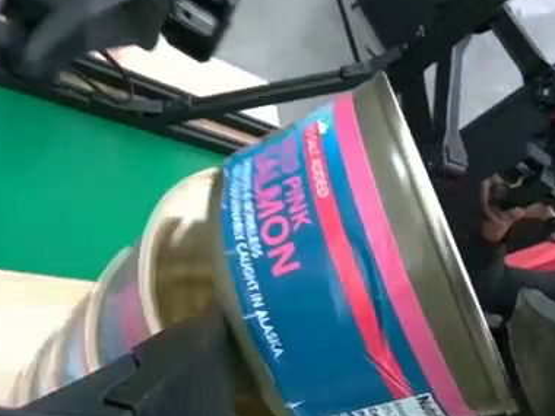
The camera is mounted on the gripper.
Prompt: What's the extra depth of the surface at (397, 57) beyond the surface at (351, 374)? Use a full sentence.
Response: The surface at (397, 57) sits deeper in the scene than the surface at (351, 374), by 19.1 inches.

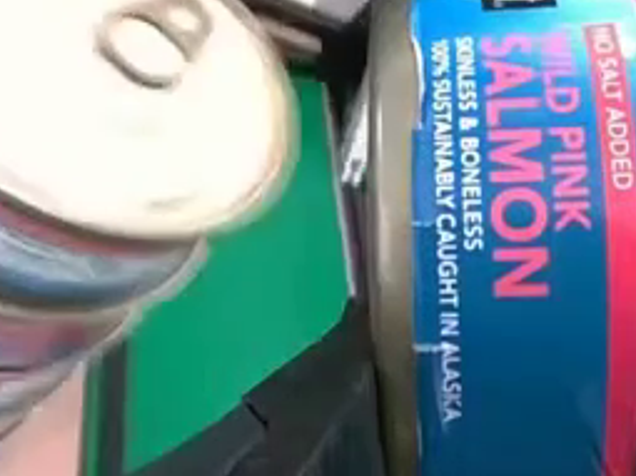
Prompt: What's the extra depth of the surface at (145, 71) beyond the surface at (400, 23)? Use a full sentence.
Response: The surface at (145, 71) sits deeper in the scene than the surface at (400, 23), by 3.5 inches.

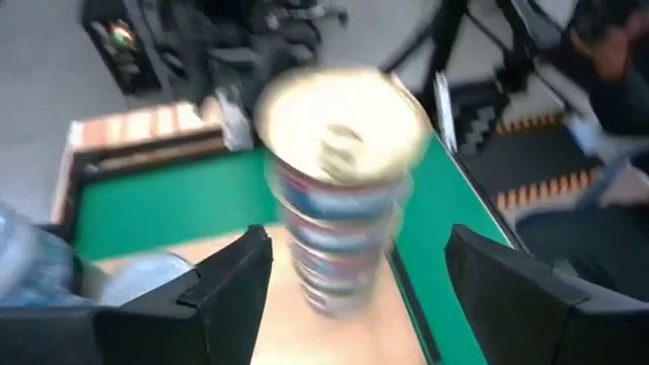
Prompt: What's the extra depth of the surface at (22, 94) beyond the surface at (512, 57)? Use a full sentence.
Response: The surface at (22, 94) sits deeper in the scene than the surface at (512, 57), by 50.8 inches.

